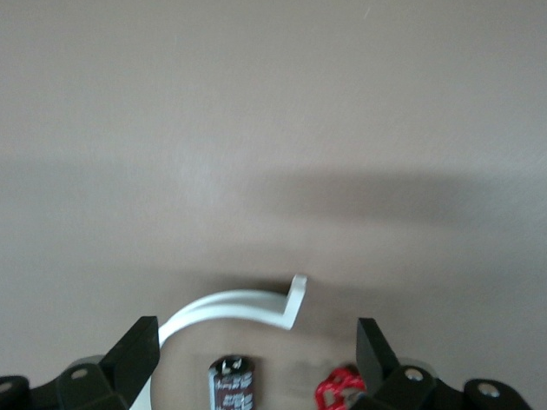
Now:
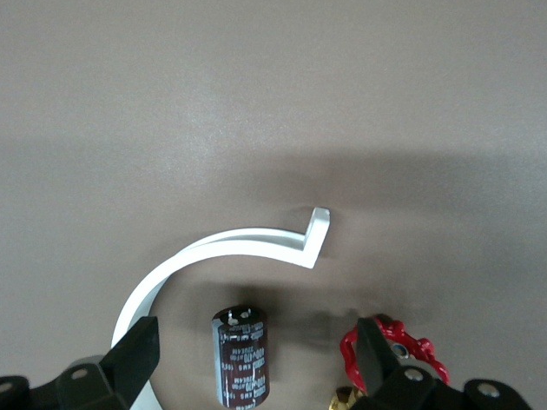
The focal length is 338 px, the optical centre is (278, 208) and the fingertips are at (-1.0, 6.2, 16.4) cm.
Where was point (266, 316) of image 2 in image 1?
[253, 366]
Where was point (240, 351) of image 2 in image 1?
[231, 397]
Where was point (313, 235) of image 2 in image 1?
[290, 303]
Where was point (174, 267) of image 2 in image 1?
[176, 326]
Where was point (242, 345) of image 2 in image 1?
[233, 392]
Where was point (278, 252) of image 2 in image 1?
[262, 315]
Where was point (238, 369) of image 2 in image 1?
out of view
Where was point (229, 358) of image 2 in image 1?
[222, 403]
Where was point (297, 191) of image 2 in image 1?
[279, 259]
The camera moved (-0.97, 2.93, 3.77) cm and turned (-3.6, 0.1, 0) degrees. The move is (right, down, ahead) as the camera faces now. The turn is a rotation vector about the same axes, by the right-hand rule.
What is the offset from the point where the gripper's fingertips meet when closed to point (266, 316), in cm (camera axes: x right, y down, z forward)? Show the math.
In image 1: (253, 366)
Lens distortion: small
With the camera's turn undone = (253, 366) rotated by (3.6, -0.1, 0) degrees = (253, 341)
Parallax in y = 341 − 316 = 25 px
Pixels from centre = 341 − 208 = 133 px
Depth = (focal length × move down − pixels from centre × move ahead) / parallax = (338 × 2.93 − 133 × 3.77) / 25 = (990.34 − 501.41) / 25 = 488.93 / 25 = 19.6 cm
Right of the camera = (x − centre x) × depth / focal length = (266 − 278) × 19.6 / 338 = -0.7 cm
Down from the camera = (y − centre y) × depth / focal length = (316 − 208) × 19.6 / 338 = 6.3 cm
From the fingertips = (right, down, depth) − fingertips = (-0.7, 6.3, 19.6) − (-1.0, 6.2, 16.4) = (0.3, 0.1, 3.2) cm
Between the fingers? no
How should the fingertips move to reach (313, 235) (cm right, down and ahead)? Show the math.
In image 1: (290, 303)
Lens distortion: small
With the camera's turn undone = (290, 303) rotated by (3.6, -0.1, 0) degrees = (289, 280)
Parallax in y = 280 − 235 = 45 px
Pixels from centre = 280 − 208 = 72 px
Depth = (focal length × move down − pixels from centre × move ahead) / parallax = (338 × 2.93 − 72 × 3.77) / 45 = (990.34 − 271.44) / 45 = 718.9 / 45 = 16.0 cm
Right of the camera = (x − centre x) × depth / focal length = (313 − 278) × 16.0 / 338 = 1.7 cm
Down from the camera = (y − centre y) × depth / focal length = (235 − 208) × 16.0 / 338 = 1.3 cm
From the fingertips = (right, down, depth) − fingertips = (1.7, 1.3, 16.0) − (-1.0, 6.2, 16.4) = (2.7, -4.9, -0.4) cm
Between the fingers? no
